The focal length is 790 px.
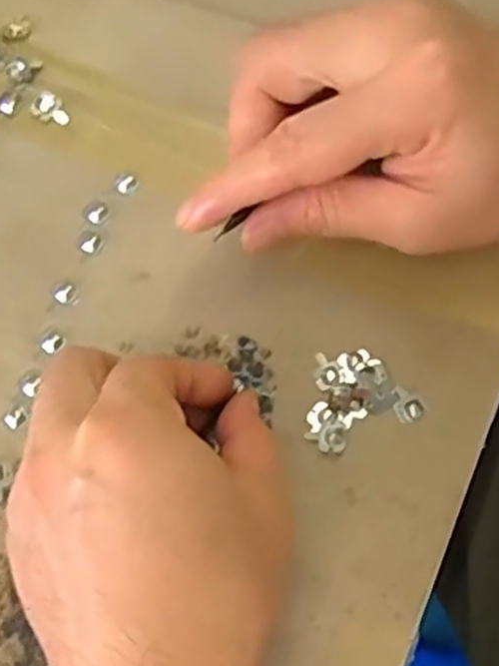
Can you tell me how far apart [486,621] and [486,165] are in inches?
10.69

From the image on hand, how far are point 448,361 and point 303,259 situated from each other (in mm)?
71

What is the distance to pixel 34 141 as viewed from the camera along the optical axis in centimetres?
35.4

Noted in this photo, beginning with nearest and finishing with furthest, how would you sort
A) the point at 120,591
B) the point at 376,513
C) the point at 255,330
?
the point at 120,591, the point at 376,513, the point at 255,330

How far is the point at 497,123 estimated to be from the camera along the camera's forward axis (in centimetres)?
25.4

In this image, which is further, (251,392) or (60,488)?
(251,392)

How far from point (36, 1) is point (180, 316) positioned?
0.549 ft

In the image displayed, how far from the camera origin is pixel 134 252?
0.333 meters

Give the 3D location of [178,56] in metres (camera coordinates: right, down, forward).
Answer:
(-0.031, -0.118, 0.366)

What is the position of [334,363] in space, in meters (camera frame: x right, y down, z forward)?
(0.034, 0.014, 0.312)

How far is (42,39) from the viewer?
0.375 meters

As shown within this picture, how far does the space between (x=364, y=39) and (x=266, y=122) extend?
0.042 m

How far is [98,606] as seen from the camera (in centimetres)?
20.4

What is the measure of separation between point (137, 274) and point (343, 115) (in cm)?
11.1

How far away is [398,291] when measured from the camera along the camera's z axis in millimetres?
321

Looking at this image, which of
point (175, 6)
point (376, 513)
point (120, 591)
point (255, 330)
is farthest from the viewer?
point (175, 6)

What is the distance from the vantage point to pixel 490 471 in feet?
1.400

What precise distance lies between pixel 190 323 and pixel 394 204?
0.093 metres

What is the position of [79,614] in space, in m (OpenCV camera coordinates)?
(-0.047, 0.079, 0.209)

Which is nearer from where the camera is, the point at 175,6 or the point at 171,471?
the point at 171,471

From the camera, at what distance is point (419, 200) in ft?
0.905

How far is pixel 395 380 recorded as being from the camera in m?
0.309

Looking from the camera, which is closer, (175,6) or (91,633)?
(91,633)
